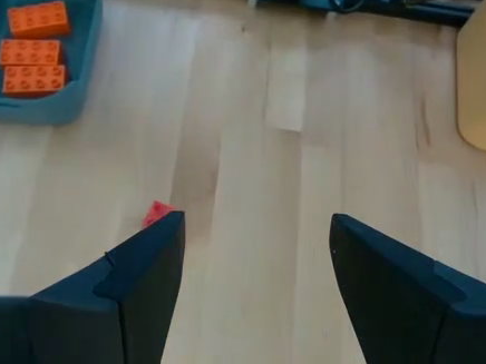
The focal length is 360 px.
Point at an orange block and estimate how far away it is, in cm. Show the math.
Position in the image: (38, 20)
Edges: (9, 25), (67, 17)
Size in the image = sqrt((67 - 9)^2 + (25 - 17)^2) = 59 px
True size ≈ 6.7 cm
Depth = focal length * true size / size in the image = 360 * 6.7 / 59 = 40.9 cm
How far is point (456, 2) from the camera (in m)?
0.498
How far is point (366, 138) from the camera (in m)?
0.436
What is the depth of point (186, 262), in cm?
37.1
